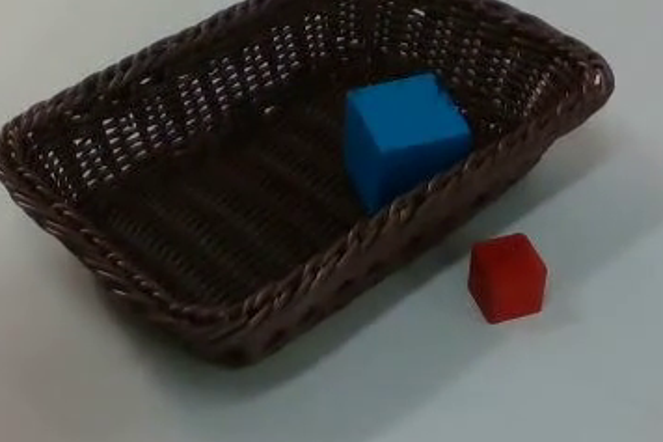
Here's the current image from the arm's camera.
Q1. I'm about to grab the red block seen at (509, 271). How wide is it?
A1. 3.9 cm.

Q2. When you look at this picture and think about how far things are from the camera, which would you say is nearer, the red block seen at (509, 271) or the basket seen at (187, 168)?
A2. The red block.

